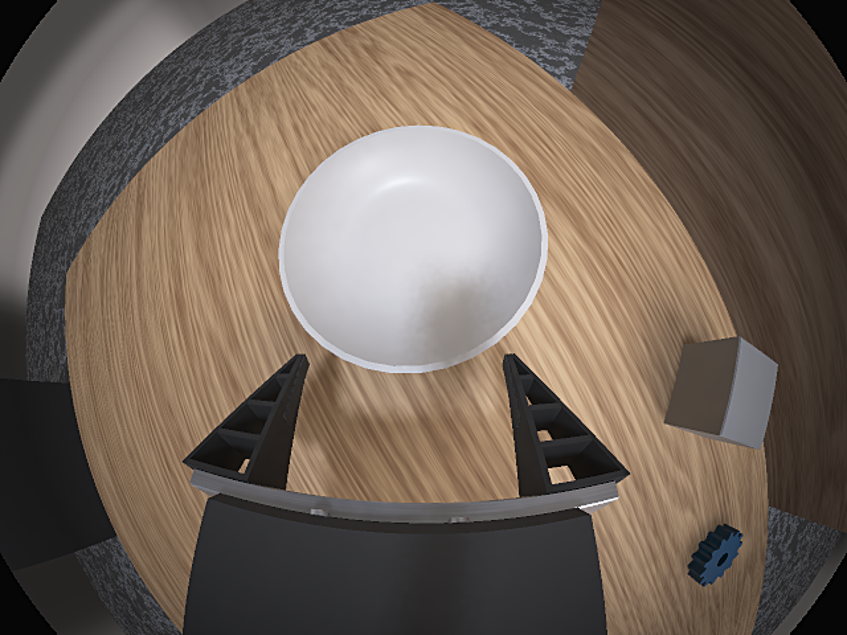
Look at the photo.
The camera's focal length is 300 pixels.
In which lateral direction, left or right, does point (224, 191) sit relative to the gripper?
Left
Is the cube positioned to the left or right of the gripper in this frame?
Right
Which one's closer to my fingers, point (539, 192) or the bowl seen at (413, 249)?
The bowl
